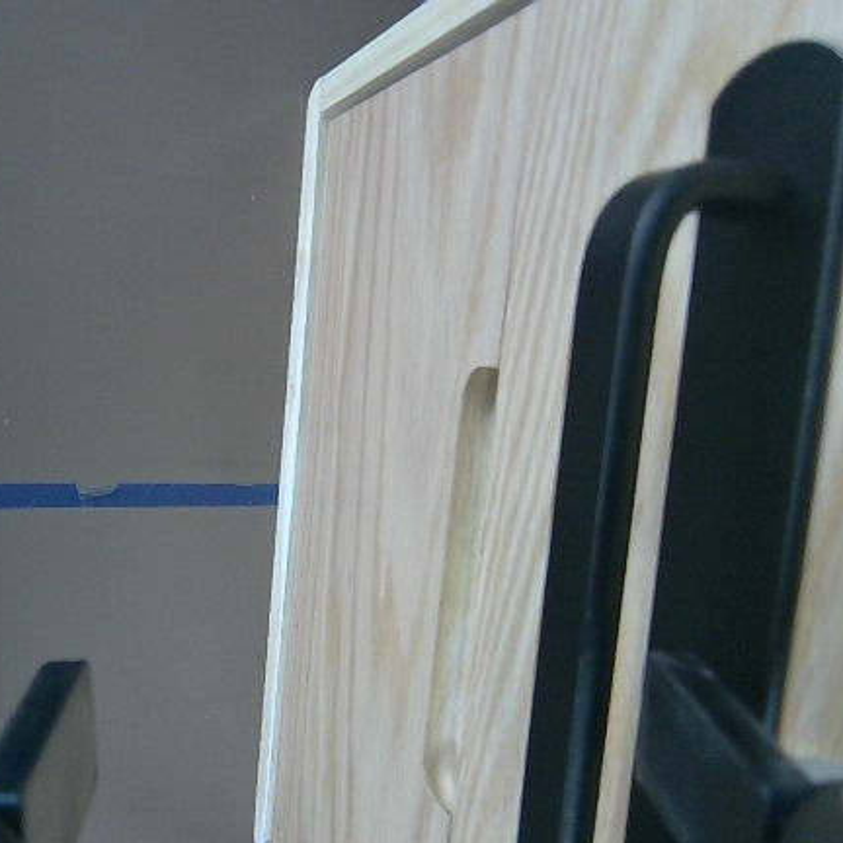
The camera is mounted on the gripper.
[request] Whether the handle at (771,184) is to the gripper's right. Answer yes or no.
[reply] yes
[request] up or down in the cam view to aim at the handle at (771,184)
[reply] up
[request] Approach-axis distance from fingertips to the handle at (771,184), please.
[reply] 0.3 inches
